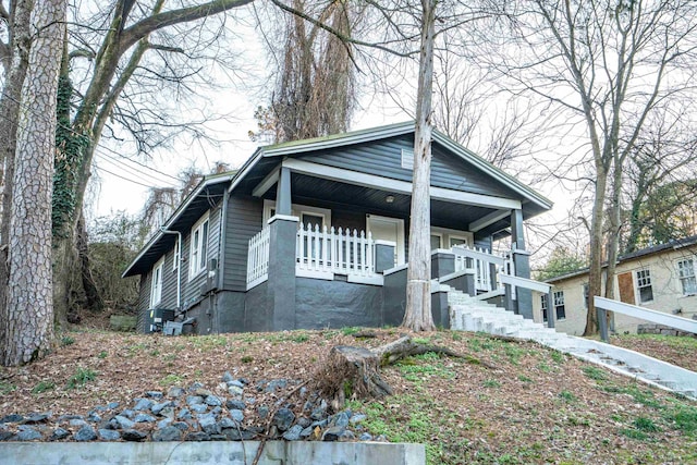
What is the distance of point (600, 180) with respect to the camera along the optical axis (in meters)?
14.5

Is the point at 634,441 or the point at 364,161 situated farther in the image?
the point at 364,161

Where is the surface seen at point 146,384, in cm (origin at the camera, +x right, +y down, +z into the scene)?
(-207, 156, 604)

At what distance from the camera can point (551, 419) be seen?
568 cm

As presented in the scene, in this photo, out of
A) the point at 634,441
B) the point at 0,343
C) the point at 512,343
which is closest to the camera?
the point at 634,441

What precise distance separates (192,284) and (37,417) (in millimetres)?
10338

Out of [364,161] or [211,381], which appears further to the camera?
[364,161]

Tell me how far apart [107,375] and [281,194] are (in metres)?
5.67

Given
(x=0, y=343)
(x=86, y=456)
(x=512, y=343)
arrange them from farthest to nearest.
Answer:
(x=512, y=343)
(x=0, y=343)
(x=86, y=456)

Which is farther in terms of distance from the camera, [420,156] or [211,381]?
[420,156]

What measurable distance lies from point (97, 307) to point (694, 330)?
19.5m

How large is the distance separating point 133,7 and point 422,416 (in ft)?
38.1

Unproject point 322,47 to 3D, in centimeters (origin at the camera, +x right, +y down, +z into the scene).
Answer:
(-82, -597, 1898)

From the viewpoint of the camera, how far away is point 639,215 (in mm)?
19781

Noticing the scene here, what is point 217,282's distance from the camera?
12.6m

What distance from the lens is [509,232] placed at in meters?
17.3

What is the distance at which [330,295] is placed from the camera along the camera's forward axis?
11.7 meters

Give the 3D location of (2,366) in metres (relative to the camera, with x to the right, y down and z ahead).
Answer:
(-3.94, 1.53, 6.72)

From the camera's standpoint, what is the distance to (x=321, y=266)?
465 inches

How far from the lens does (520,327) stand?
34.0 feet

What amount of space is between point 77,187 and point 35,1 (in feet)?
19.8

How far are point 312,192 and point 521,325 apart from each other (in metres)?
5.58

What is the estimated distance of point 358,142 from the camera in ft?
41.1
